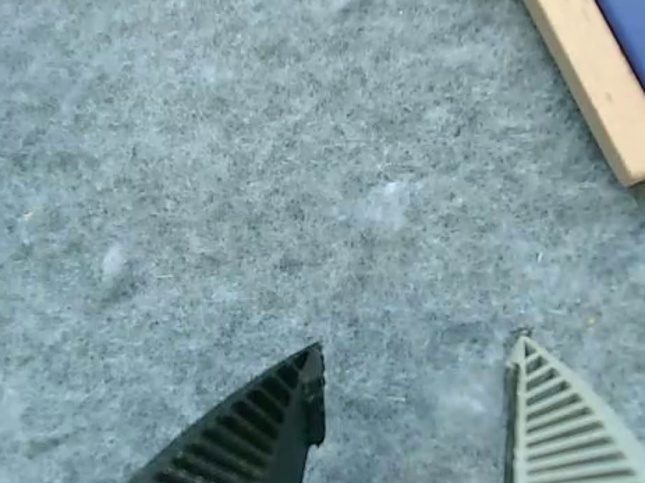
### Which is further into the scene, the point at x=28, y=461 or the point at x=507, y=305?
the point at x=28, y=461

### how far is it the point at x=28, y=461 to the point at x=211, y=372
5.0 centimetres

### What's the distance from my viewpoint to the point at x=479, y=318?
13.0 centimetres

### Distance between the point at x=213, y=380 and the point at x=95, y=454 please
3.3 centimetres

